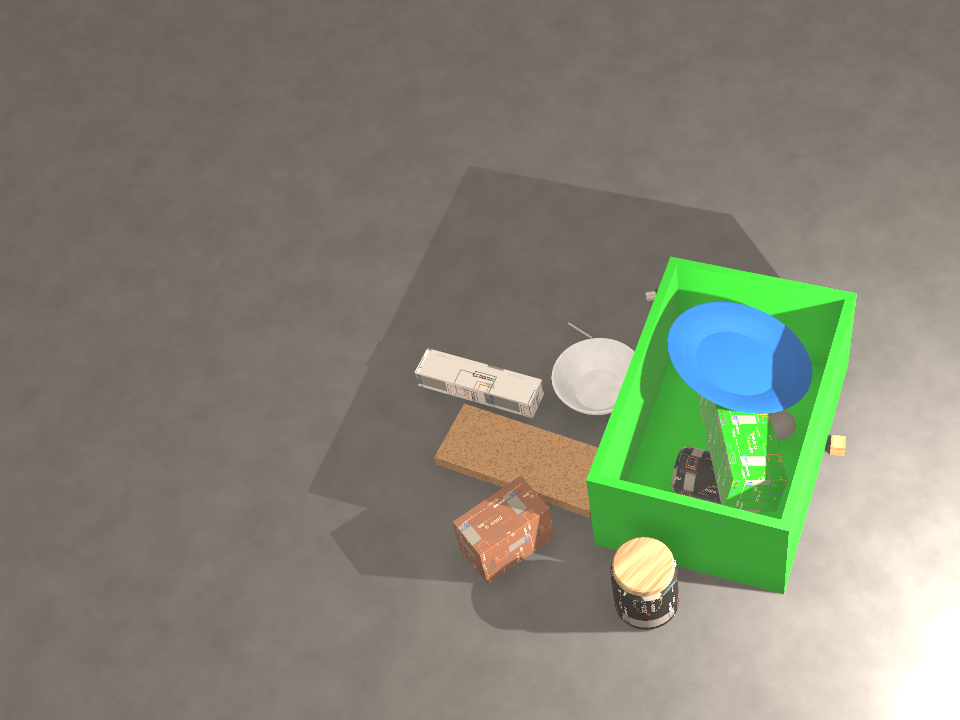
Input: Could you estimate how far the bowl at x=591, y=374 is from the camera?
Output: Approximately 215 cm
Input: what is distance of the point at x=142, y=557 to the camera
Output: Approximately 208 cm
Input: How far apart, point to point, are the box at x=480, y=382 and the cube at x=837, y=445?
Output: Approximately 51 cm
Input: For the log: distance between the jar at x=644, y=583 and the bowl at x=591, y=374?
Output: Approximately 42 cm
